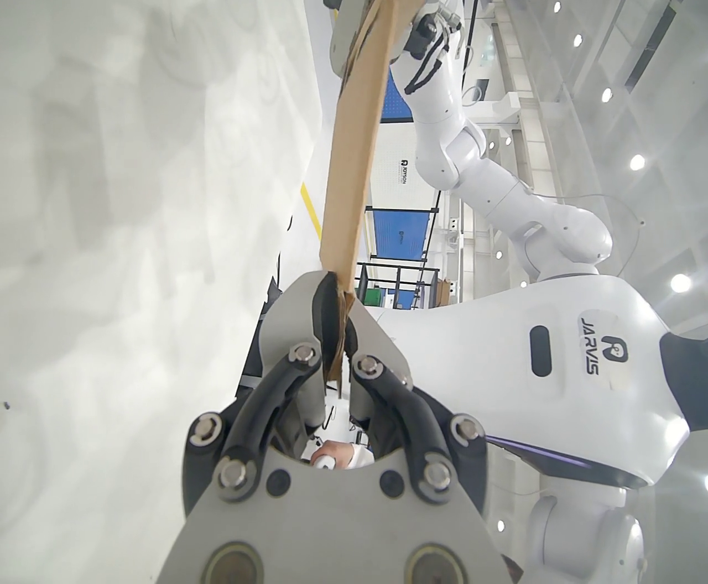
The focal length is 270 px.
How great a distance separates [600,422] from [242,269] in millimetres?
477

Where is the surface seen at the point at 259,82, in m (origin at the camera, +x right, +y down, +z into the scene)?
(-0.101, -0.277, 0.329)

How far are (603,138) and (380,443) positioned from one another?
5853 millimetres

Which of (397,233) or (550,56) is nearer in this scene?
(397,233)

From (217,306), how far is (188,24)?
265 millimetres

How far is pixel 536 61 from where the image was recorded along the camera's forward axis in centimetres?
469.8

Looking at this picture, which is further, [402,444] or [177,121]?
[177,121]

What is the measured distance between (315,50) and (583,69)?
4869 millimetres

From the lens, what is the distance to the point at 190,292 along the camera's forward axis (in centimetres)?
25.8

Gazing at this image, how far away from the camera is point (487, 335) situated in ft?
1.32

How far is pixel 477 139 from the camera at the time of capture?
1.494 feet

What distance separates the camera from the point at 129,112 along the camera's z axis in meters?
0.17

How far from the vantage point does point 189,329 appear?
263 mm

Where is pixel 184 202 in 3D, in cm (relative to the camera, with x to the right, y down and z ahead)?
(-14.1, -8.7, 23.8)

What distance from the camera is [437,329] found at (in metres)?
0.46

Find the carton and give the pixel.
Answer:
(355, 162)

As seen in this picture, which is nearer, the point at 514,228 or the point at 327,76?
the point at 514,228

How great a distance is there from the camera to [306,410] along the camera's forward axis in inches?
3.54
